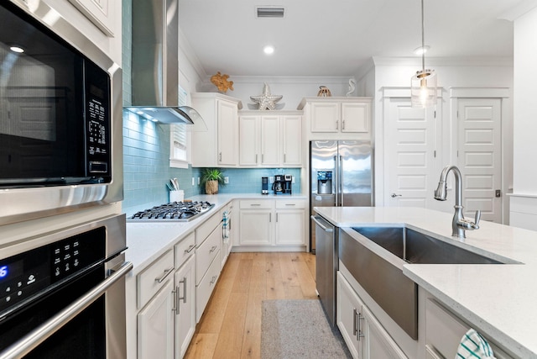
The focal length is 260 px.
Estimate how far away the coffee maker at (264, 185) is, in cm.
443.0
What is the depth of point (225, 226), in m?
3.069
